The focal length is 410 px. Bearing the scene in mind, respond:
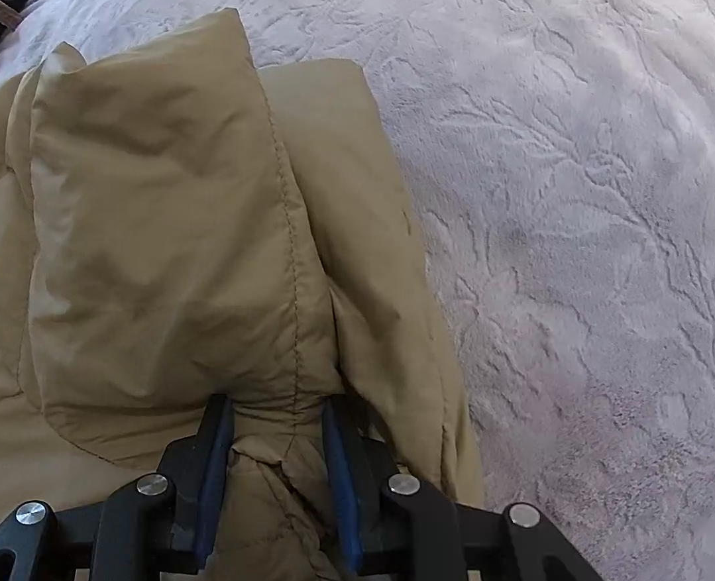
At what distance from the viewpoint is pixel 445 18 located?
0.622 ft

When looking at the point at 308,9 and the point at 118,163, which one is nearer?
the point at 118,163

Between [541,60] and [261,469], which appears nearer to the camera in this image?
[261,469]

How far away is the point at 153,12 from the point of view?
0.279 meters

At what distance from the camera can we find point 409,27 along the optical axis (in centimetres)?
19.4

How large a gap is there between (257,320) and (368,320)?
30 mm

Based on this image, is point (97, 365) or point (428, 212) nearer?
point (97, 365)

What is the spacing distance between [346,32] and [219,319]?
19.4 cm

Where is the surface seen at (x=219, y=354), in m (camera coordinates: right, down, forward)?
(-0.036, 0.017, 0.102)

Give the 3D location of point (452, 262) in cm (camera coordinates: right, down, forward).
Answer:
(3.8, -1.1, 16.0)

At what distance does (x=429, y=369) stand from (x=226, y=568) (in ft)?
0.290

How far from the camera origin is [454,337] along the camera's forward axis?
0.152 metres

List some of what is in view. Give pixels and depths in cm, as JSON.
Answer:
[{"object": "big tan padded jacket", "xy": [157, 252], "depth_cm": 9.6}, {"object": "wide bed", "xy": [588, 186], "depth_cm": 15.1}]

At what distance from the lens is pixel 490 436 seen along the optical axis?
138 millimetres

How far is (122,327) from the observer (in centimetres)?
9.8

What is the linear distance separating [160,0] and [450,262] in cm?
36.2

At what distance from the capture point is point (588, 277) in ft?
0.470

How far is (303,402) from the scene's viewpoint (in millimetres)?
113
